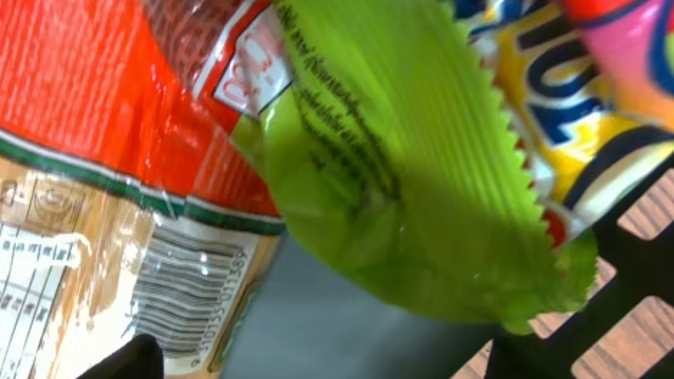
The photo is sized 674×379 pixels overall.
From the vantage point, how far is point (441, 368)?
0.164 metres

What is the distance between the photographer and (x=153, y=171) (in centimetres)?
10.8

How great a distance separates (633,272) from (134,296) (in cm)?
18.0

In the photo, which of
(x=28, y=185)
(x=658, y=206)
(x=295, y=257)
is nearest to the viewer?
(x=28, y=185)

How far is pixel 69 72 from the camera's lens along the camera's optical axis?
101 mm

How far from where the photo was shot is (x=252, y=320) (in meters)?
0.153

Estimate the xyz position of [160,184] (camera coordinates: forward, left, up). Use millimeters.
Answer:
(108, 42, 1)

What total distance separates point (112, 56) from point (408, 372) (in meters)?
0.135

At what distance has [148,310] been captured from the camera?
0.116 m

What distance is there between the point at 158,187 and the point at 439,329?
0.104 meters

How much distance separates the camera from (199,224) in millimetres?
112

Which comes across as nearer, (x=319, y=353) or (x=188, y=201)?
(x=188, y=201)

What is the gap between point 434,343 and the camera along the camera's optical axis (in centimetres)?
16.1

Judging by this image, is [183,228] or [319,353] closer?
[183,228]

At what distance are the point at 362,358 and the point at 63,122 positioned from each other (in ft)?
0.384

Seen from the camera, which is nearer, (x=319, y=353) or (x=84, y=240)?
(x=84, y=240)

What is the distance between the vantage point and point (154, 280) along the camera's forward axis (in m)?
0.114

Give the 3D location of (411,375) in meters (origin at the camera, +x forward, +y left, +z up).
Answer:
(0.163, -0.026, -0.065)

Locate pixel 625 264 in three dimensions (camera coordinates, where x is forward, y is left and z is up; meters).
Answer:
(0.183, -0.111, -0.029)

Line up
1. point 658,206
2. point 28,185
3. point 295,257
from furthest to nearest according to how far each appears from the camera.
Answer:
point 658,206, point 295,257, point 28,185

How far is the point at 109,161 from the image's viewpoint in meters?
0.107

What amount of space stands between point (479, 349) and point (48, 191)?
0.464 feet

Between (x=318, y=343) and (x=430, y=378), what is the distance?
42mm
